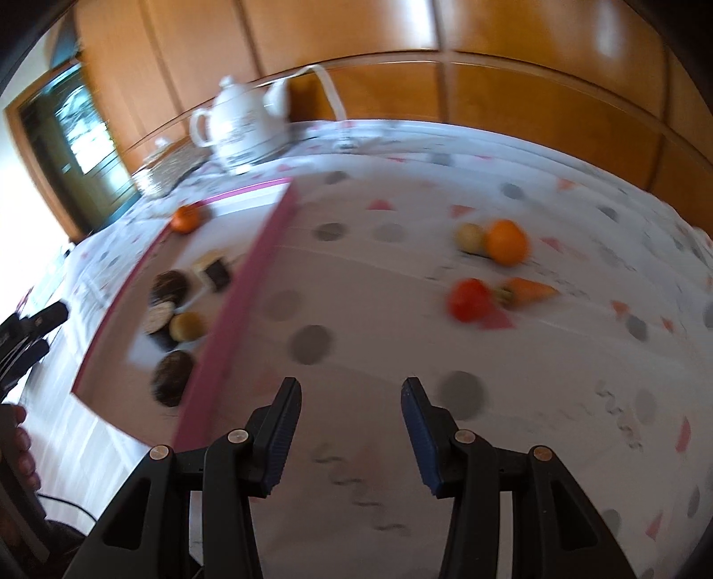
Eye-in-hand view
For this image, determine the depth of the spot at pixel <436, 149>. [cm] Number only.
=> 33.1
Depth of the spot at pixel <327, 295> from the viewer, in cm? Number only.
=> 20.4
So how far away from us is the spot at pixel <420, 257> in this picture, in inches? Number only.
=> 8.5
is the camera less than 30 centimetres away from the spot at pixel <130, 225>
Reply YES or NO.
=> NO
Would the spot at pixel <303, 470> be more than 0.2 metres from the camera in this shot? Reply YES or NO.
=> NO
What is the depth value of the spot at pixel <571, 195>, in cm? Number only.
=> 22.2
